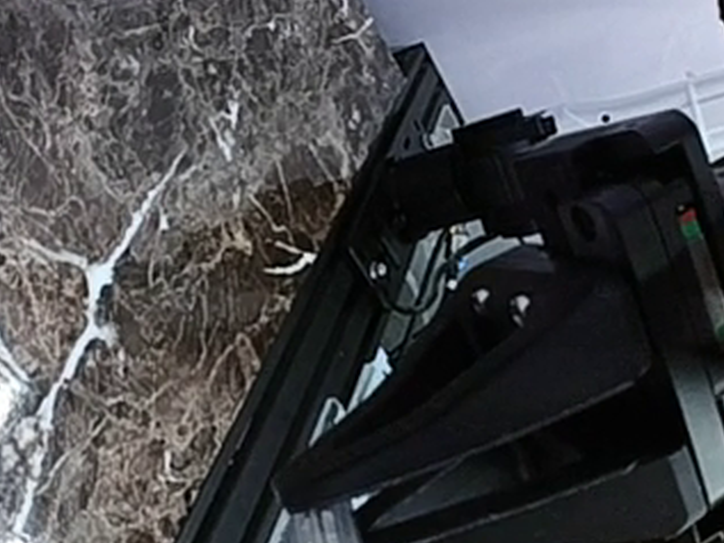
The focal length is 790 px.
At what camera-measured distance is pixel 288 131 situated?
51.9 centimetres

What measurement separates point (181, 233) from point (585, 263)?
0.958 feet

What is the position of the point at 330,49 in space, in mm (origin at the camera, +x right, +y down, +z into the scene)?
(-24, -173, 592)

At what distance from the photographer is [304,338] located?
0.484 m

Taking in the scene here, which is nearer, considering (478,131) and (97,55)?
(97,55)

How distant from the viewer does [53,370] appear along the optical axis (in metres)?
0.319

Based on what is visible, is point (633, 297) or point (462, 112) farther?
point (462, 112)

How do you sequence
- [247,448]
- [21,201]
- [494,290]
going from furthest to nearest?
[247,448], [21,201], [494,290]

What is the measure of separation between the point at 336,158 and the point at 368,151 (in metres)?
0.054

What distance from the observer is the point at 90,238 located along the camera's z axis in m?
0.352

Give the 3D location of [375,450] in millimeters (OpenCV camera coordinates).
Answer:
(3, 34, 149)

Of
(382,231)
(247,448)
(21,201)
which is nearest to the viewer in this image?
(21,201)

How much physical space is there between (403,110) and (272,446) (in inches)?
13.69

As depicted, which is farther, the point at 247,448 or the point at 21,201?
the point at 247,448

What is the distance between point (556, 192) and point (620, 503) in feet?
0.215

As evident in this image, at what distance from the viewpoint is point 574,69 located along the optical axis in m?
0.739

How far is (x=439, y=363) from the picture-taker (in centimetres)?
17.7

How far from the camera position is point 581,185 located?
0.496ft

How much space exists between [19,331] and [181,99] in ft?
0.589

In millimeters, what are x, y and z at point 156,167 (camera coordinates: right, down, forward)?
(-108, -54, 401)

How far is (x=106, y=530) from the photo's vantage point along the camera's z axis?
0.323 m

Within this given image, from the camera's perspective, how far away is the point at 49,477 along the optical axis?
304 millimetres

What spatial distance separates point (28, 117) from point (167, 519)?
0.657 feet
